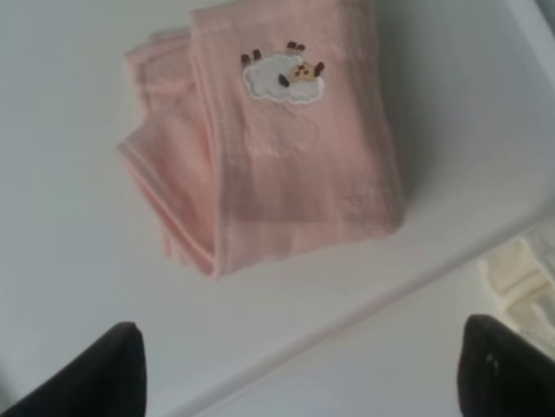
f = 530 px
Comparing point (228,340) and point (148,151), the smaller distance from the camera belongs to point (148,151).
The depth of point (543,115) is 0.31 meters.
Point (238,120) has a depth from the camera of 0.25 meters.
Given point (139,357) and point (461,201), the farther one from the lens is point (461,201).
